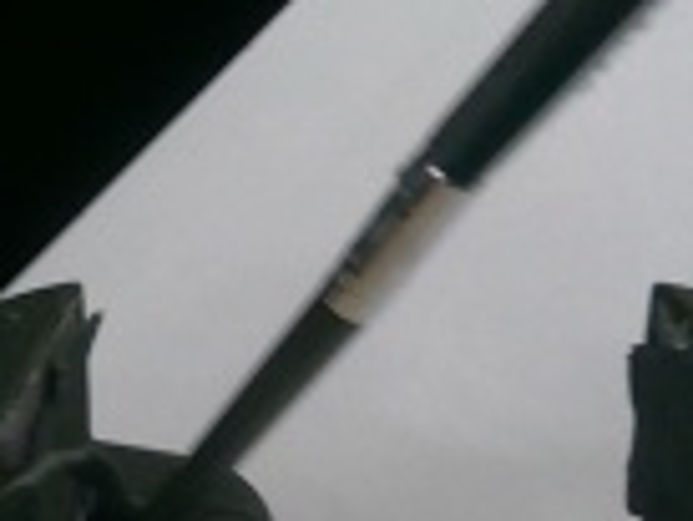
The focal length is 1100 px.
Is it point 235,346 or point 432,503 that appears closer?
point 432,503

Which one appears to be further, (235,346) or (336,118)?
(336,118)

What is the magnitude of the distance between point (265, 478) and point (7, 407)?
0.760 feet

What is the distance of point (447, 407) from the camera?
290mm

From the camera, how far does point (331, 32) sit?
1.693ft

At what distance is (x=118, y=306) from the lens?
43.3 centimetres

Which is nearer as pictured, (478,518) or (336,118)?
(478,518)

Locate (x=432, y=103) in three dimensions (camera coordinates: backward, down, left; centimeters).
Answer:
(-41.2, -5.7, -3.1)

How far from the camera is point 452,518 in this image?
26.0cm

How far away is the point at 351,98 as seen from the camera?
454 mm

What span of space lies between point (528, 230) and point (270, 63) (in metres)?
0.235

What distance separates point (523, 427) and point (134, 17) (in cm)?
103.2

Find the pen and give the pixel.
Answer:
[508, 98]

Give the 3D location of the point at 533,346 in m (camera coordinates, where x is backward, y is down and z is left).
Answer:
(-0.288, 0.023, -0.048)

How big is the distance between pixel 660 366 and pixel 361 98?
0.357 meters

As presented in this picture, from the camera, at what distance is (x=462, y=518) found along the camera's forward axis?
25.9 centimetres

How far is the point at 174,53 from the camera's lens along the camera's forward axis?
125.3 cm

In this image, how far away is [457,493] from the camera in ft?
0.869
